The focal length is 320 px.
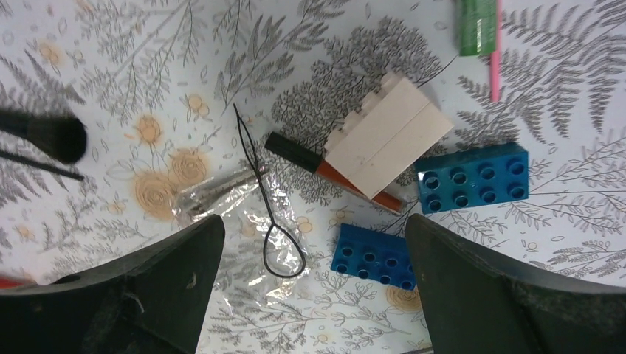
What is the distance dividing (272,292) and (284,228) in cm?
7.1

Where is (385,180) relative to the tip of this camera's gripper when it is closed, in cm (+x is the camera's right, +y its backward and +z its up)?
(4.2, -4.0, 1.9)

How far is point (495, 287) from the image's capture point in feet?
0.242

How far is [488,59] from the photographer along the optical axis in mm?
183

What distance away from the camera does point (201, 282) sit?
119 millimetres

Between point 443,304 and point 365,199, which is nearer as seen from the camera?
point 443,304

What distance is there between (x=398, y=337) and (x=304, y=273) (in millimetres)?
106

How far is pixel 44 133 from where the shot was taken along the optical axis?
23.1 centimetres

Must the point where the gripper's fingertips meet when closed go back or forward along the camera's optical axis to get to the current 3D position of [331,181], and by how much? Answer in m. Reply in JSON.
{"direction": "forward", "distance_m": 0.071}

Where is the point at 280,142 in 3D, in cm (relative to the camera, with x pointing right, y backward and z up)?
(-2.3, -21.3, 2.5)

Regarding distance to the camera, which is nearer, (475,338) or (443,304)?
(475,338)

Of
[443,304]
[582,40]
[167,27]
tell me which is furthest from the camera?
[167,27]

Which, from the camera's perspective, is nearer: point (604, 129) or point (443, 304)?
point (443, 304)

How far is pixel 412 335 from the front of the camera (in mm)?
282

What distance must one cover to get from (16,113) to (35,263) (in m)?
0.160

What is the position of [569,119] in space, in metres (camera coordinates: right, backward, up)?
(0.153, -0.190, 0.037)

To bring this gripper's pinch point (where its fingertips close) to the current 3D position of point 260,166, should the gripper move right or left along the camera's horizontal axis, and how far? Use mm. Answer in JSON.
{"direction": "left", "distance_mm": 40}

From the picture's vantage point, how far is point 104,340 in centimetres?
6.6

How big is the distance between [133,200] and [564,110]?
314 mm

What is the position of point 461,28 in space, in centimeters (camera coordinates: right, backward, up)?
(7.7, -16.9, 8.1)

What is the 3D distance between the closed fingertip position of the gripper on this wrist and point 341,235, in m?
0.083

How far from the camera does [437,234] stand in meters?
0.111

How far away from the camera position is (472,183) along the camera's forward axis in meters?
0.195

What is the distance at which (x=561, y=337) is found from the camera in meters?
0.056

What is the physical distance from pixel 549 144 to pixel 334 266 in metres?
0.163

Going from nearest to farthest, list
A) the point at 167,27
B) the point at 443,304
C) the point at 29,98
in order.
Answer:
the point at 443,304, the point at 167,27, the point at 29,98

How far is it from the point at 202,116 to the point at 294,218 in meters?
0.100
